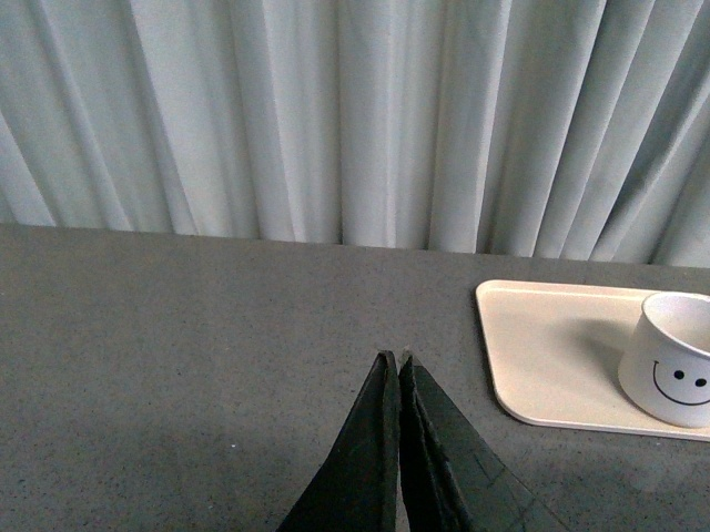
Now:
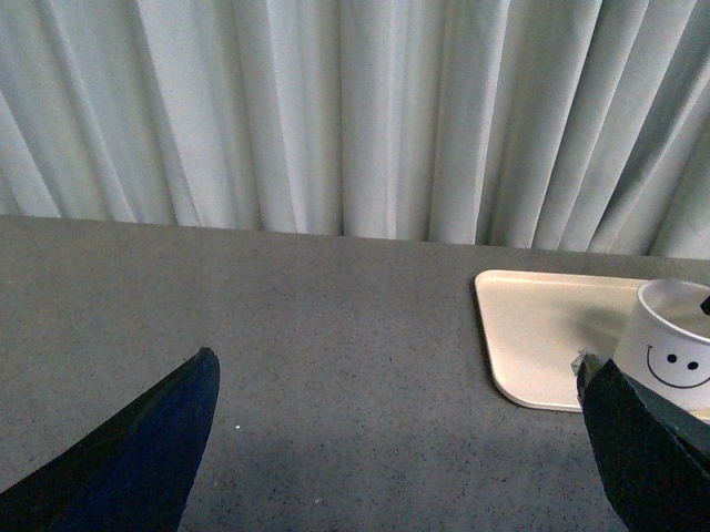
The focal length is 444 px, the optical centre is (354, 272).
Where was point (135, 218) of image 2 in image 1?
[131, 226]
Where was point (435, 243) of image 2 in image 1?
[435, 251]
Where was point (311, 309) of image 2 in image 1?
[309, 321]
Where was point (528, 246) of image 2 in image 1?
[530, 255]
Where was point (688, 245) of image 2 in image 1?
[691, 254]
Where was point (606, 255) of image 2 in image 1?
[608, 264]
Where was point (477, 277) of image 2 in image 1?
[478, 287]
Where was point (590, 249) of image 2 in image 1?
[592, 258]
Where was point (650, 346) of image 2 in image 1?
[656, 361]
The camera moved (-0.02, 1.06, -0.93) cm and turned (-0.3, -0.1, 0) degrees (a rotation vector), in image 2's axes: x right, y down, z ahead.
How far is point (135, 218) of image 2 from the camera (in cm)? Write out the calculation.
Match in image 1: (131, 226)
Lens distortion: small
Without the rotation = (131, 226) rotated by (0.3, 0.1, 0) degrees = (132, 224)
Shift in y = 224 − 218 = 6 px, too small to triangulate
Estimated depth ≈ 74.6 cm
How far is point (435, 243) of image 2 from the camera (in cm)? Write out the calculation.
Match in image 1: (435, 251)
Lens distortion: small
Without the rotation = (435, 251) rotated by (0.3, 0.1, 0) degrees = (436, 249)
Shift in y = 249 − 243 = 6 px, too small to triangulate
Estimated depth ≈ 70.7 cm
